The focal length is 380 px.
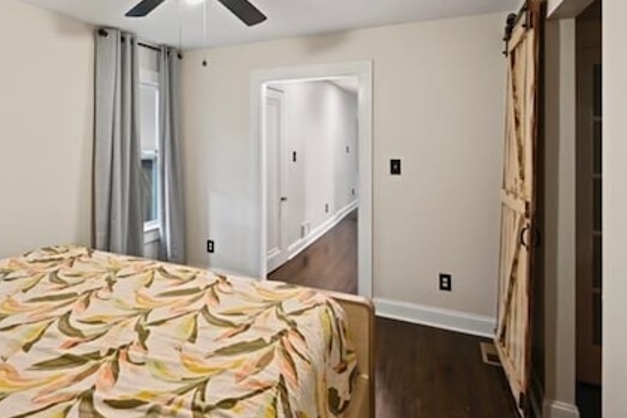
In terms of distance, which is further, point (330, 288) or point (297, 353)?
point (330, 288)

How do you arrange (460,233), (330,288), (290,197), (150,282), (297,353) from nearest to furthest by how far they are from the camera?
(297,353), (150,282), (460,233), (330,288), (290,197)

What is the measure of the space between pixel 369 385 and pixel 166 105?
2.97 m

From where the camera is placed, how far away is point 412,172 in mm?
3243

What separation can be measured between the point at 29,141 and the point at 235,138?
1.80 meters

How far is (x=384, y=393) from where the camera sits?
2.42 meters

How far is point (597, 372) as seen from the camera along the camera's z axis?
103 inches

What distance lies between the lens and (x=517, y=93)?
7.92 ft

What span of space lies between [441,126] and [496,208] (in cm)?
72

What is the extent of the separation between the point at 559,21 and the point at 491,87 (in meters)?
0.99

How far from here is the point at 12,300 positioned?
144 centimetres

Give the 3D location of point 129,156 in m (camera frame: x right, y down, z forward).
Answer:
(-1.59, -0.46, 3.03)

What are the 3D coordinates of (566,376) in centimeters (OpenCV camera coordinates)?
(118, 79, 220)

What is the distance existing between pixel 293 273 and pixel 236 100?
199 cm

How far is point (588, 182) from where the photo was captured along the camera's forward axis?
2.41 metres

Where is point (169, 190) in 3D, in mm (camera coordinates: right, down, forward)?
(-1446, -191, 3608)

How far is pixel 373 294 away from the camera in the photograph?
3.45m

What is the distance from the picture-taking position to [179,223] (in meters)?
3.71

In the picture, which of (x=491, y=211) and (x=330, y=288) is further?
(x=330, y=288)

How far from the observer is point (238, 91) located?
3.59 meters

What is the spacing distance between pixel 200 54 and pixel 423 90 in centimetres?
215

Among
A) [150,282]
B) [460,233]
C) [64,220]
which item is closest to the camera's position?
[150,282]
